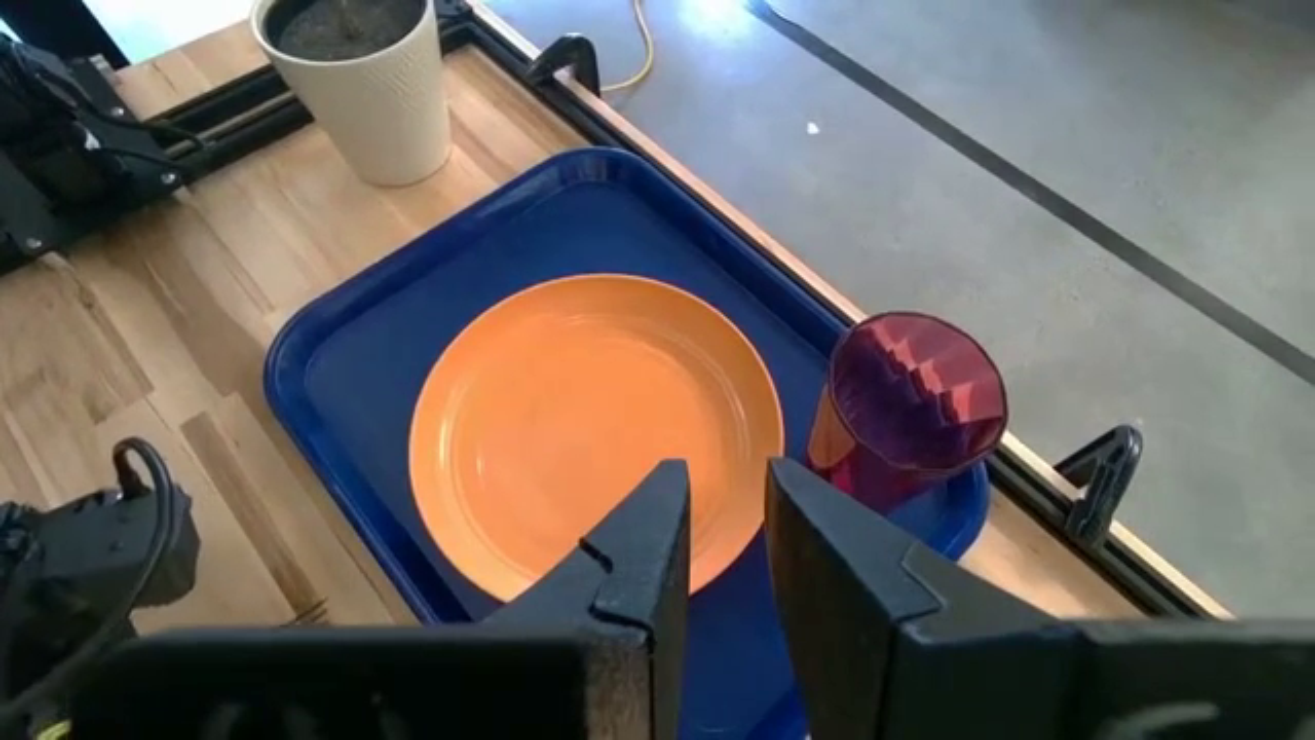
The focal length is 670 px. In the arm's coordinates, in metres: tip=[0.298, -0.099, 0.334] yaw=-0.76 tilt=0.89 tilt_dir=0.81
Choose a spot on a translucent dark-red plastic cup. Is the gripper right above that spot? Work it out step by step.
Translucent dark-red plastic cup: at (911, 420)
Where the gripper would land: (689, 687)
Error right in the image ≈ 0.108 m
Error up in the image ≈ 0.107 m
Image right, in the arm's axes = (cos(yaw), sin(yaw)) = (cos(-0.76), sin(-0.76)) = (0.725, -0.689)
Image up, in the arm's axes = (-sin(yaw), cos(yaw)) = (0.689, 0.725)
Move = error right * image right + error up * image up = 0.108 * (0.725, -0.689) + 0.107 * (0.689, 0.725) = (0.152, 0.003) m
New position = tip + move = (0.298, -0.099) + (0.152, 0.003) = (0.450, -0.096) m
Length of the move = sqrt(0.152^2 + 0.003^2) = 0.152 m
Lined up (within 0.02 m)? 0.152 >= 0.02, so no
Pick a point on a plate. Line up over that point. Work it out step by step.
Plate: at (600, 379)
Where the gripper would land: (689, 687)
Error right in the image ≈ -0.063 m
Error up in the image ≈ 0.207 m
Image right, in the arm's axes = (cos(yaw), sin(yaw)) = (cos(-0.76), sin(-0.76)) = (0.725, -0.689)
Image up, in the arm's axes = (-sin(yaw), cos(yaw)) = (0.689, 0.725)
Move = error right * image right + error up * image up = -0.063 * (0.725, -0.689) + 0.207 * (0.689, 0.725) = (0.097, 0.193) m
New position = tip + move = (0.298, -0.099) + (0.097, 0.193) = (0.395, 0.094) m
Length of the move = sqrt(0.097^2 + 0.193^2) = 0.216 m
Lined up to begin with (within 0.02 m)? 0.216 >= 0.02, so no
